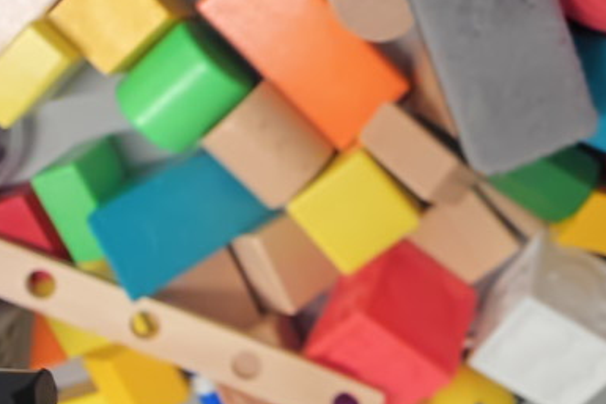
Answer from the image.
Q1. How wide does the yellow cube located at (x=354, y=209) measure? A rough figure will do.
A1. roughly 5 centimeters

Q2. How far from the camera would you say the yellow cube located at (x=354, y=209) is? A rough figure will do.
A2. It's roughly 36 centimeters from the lens.

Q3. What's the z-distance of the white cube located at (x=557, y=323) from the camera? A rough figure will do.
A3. Roughly 35 centimeters.

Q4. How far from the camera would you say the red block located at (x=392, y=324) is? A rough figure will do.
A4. I'd say 35 centimeters.

